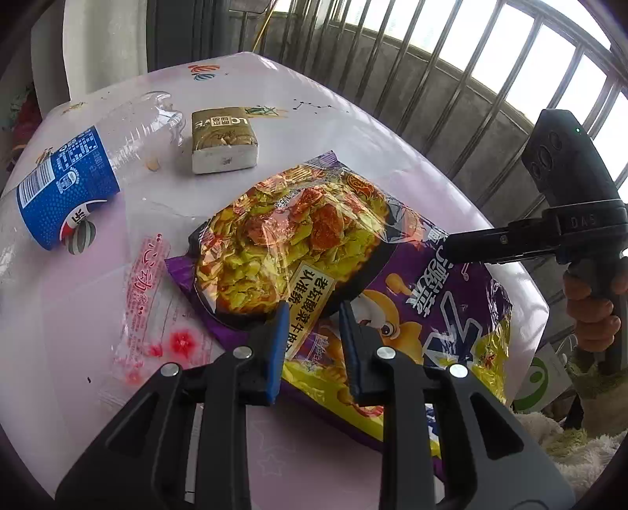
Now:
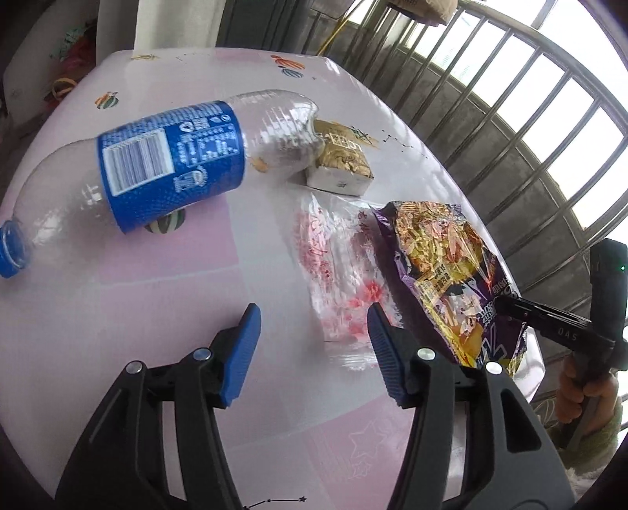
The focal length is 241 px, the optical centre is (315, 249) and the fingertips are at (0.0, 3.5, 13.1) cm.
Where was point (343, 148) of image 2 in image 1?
[222, 126]
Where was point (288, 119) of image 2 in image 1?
[154, 116]
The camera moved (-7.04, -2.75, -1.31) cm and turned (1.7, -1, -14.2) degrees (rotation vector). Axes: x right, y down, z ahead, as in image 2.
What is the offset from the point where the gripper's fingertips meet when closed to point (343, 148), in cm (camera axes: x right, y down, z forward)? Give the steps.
In image 1: (222, 126)
Lens distortion: too large to triangulate
Estimated depth: about 18.7 cm
Right of the camera: about 2.3 cm
Down from the camera: about -8.4 cm
Offset = (right, down, depth) - fingertips = (2.3, -8.4, 18.7) - (0.0, 3.5, 13.1) = (2.3, -11.9, 5.6) cm
If I closed now, would that point be between the fingertips? no
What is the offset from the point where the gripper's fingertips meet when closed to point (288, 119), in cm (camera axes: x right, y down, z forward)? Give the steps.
In image 1: (154, 116)
Lens distortion: too large to triangulate
Estimated depth: about 13.3 cm
Right of the camera: about -1.6 cm
Down from the camera: about -8.1 cm
Offset = (right, down, depth) - fingertips = (-1.6, -8.1, 13.3) - (0.0, 3.5, 13.1) = (-1.6, -11.6, 0.2) cm
If I closed now, would that point be between the fingertips? no
